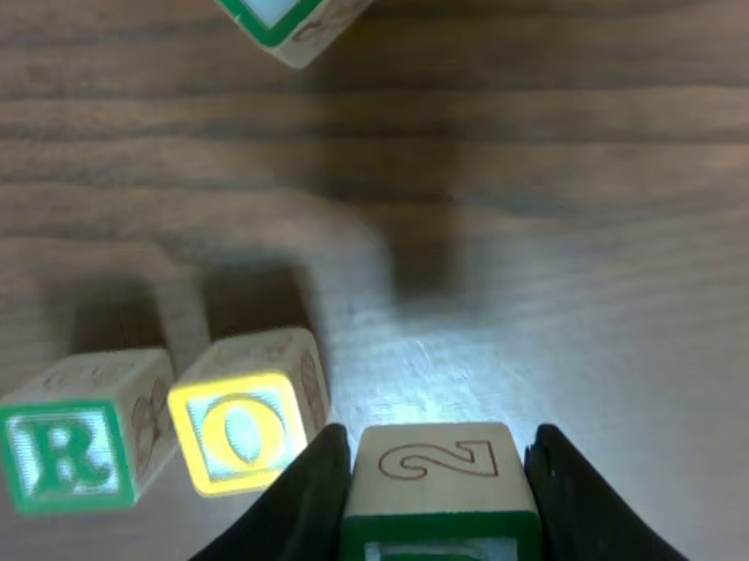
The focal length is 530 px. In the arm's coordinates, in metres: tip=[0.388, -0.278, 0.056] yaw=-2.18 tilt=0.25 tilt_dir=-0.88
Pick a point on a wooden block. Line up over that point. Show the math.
Wooden block: pixel (440, 505)
Where the gripper would land: (427, 456)
Gap right in the image ≈ 0.001 m
Gap up in the image ≈ 0.004 m
Image right, in the arm's axes = (cos(yaw), sin(yaw)) = (cos(-2.18), sin(-2.18)) = (-0.572, -0.820)
Image up, in the arm's axes = (-sin(yaw), cos(yaw)) = (0.820, -0.572)
Move = gap right · image right + gap up · image up = 0.001 · (-0.572, -0.820) + 0.004 · (0.820, -0.572) = (0.003, -0.003) m
Goal = tip + move = (0.388, -0.278) + (0.003, -0.003) = (0.391, -0.281) m
Length of the move = √(0.003² + (-0.003)²) = 0.004 m
Lined up to begin with (within 0.02 m)? 0.004 < 0.02, so yes
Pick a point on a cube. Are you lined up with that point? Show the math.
Cube: pixel (84, 442)
Where the gripper would land: (427, 456)
Gap right in the image ≈ -0.080 m
Gap up in the image ≈ -0.014 m, after correcting for the viewing angle (in raw pixels, the point is above the landing spot)
Image right, in the arm's axes = (cos(yaw), sin(yaw)) = (cos(-2.18), sin(-2.18)) = (-0.572, -0.820)
Image up, in the arm's axes = (-sin(yaw), cos(yaw)) = (0.820, -0.572)
Move = gap right · image right + gap up · image up = -0.080 · (-0.572, -0.820) + (-0.014) · (0.820, -0.572) = (0.034, 0.074) m
Goal = tip + move = (0.388, -0.278) + (0.034, 0.074) = (0.422, -0.204) m
Length of the move = √(0.034² + 0.074²) = 0.081 m
Lined up (within 0.02 m)? 0.081 ≥ 0.02, so no
